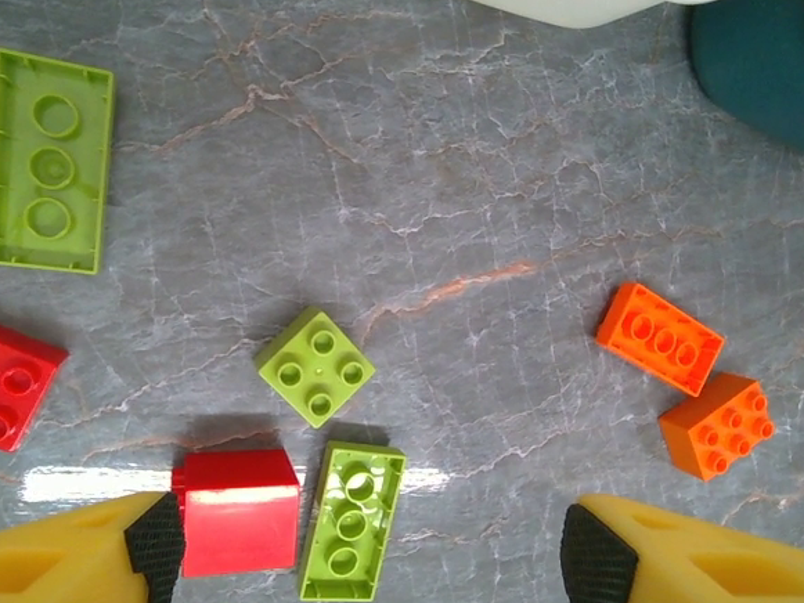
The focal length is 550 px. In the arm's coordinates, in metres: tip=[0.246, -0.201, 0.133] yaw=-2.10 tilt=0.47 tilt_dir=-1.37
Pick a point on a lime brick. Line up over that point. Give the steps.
Lime brick: at (312, 364)
Going straight down, the gripper lands at: (270, 379)
Error right in the picture ≈ 0.015 m
Error up in the picture ≈ 0.004 m
Picture right, in the arm's axes = (cos(yaw), sin(yaw)) = (cos(-2.10), sin(-2.10)) = (-0.505, -0.863)
Picture up, in the arm's axes = (-sin(yaw), cos(yaw)) = (0.863, -0.505)
Move = error right × picture right + error up × picture up = 0.015 × (-0.505, -0.863) + 0.004 × (0.863, -0.505) = (-0.004, -0.015) m
Target = tip + move = (0.246, -0.201) + (-0.004, -0.015) = (0.242, -0.216) m
Length of the move = √((-0.004)² + (-0.015)²) = 0.016 m
Already lined up (within 0.02 m)? 0.016 < 0.02, so yes
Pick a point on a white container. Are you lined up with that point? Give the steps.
White container: at (576, 6)
Going straight down, the gripper lands at: (270, 379)
Error right in the picture ≈ 0.114 m
Error up in the picture ≈ 0.130 m
Picture right, in the arm's axes = (cos(yaw), sin(yaw)) = (cos(-2.10), sin(-2.10)) = (-0.505, -0.863)
Picture up, in the arm's axes = (-sin(yaw), cos(yaw)) = (0.863, -0.505)
Move = error right × picture right + error up × picture up = 0.114 × (-0.505, -0.863) + 0.130 × (0.863, -0.505) = (0.055, -0.164) m
Target = tip + move = (0.246, -0.201) + (0.055, -0.164) = (0.301, -0.365) m
Length of the move = √(0.055² + (-0.164)²) = 0.173 m
Lined up (within 0.02 m)? 0.173 ≥ 0.02, so no
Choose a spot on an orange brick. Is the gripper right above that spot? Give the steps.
Orange brick: at (711, 430)
Going straight down, the gripper lands at: (270, 379)
Error right in the picture ≈ 0.206 m
Error up in the picture ≈ -0.046 m
Picture right, in the arm's axes = (cos(yaw), sin(yaw)) = (cos(-2.10), sin(-2.10)) = (-0.505, -0.863)
Picture up, in the arm's axes = (-sin(yaw), cos(yaw)) = (0.863, -0.505)
Move = error right × picture right + error up × picture up = 0.206 × (-0.505, -0.863) + (-0.046) × (0.863, -0.505) = (-0.144, -0.155) m
Target = tip + move = (0.246, -0.201) + (-0.144, -0.155) = (0.102, -0.356) m
Length of the move = √((-0.144)² + (-0.155)²) = 0.212 m
Lined up (within 0.02 m)? 0.212 ≥ 0.02, so no
